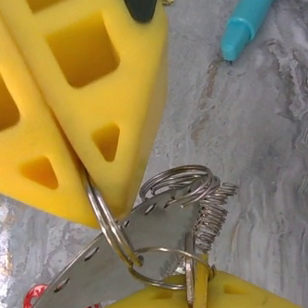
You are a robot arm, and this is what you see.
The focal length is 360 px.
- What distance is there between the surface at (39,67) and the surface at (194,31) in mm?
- 343 millimeters
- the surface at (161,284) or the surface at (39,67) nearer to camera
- The surface at (39,67)
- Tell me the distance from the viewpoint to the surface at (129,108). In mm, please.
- 64 millimeters
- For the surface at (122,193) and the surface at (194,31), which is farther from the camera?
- The surface at (194,31)
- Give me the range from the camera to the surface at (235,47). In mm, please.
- 343 millimeters
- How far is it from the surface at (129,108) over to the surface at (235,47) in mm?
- 307 millimeters
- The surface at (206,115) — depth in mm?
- 328 millimeters
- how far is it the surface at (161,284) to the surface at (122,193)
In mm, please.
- 29 millimeters
